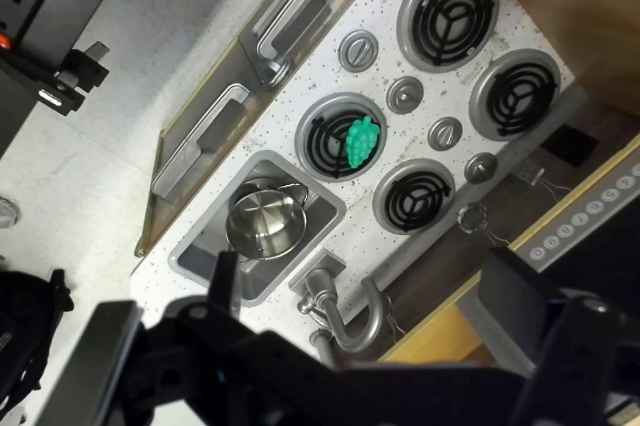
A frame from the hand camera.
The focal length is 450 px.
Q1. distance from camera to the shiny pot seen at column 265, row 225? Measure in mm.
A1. 720 millimeters

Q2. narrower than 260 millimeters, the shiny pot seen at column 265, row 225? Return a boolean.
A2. true

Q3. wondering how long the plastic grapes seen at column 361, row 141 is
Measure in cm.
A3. 7.9 centimeters

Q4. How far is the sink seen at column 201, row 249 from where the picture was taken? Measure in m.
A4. 0.722 meters

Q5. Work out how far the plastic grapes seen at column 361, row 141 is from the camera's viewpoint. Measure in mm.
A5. 633 millimeters

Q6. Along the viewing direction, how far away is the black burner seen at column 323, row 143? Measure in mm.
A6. 632 millimeters

